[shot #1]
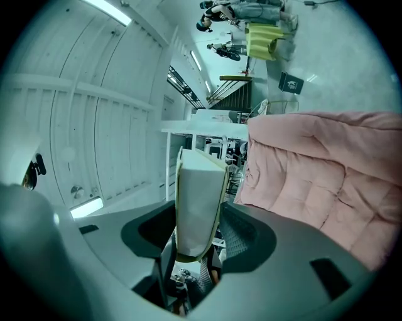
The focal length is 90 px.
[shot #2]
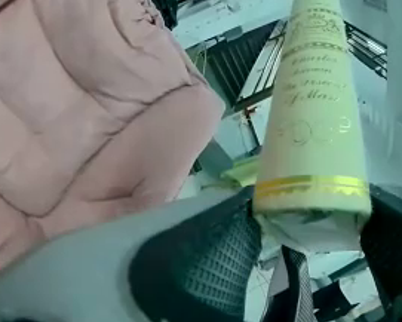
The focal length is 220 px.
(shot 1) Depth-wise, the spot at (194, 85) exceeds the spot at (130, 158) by 193 centimeters.
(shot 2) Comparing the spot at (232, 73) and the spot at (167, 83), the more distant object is the spot at (232, 73).
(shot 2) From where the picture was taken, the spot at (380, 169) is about 331 centimeters away.
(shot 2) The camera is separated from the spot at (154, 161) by 54 centimeters.
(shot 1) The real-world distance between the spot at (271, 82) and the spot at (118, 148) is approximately 301 centimeters.
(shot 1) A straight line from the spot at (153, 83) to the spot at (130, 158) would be 192 centimeters long.
